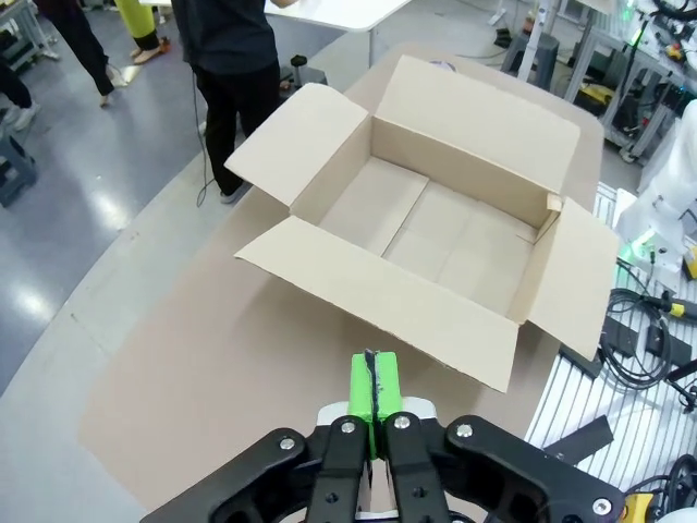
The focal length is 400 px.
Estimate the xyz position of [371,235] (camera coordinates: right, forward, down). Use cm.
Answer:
(4.4, 64.7, -4.9)

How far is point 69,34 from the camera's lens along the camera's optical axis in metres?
1.766

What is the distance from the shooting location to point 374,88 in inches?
33.53

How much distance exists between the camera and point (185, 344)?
1.837 feet

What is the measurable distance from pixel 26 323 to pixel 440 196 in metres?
1.993

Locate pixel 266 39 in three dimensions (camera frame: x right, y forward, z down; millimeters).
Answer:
(-243, 1061, -695)

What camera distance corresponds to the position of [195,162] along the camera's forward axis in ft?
6.447

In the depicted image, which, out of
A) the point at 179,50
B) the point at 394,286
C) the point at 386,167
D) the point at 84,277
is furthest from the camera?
the point at 179,50

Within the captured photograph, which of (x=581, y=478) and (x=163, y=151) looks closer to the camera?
(x=581, y=478)

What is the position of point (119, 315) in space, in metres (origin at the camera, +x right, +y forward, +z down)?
(-0.994, 1.530, 0.220)

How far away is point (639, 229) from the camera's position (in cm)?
74.8

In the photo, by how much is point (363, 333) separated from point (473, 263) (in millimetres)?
217

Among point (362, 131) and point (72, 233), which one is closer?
point (362, 131)

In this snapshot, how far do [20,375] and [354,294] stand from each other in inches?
74.20

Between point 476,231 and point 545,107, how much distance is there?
469 mm

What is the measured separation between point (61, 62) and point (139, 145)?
2.185m

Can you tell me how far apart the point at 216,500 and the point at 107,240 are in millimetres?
2037

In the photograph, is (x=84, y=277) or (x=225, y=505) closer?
(x=225, y=505)

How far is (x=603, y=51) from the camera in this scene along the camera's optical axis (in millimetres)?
2247

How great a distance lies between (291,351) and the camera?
556mm

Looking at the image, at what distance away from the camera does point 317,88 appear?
0.636 meters

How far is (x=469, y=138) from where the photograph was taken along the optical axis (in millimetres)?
612

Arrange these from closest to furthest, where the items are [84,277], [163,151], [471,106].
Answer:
[471,106] < [84,277] < [163,151]
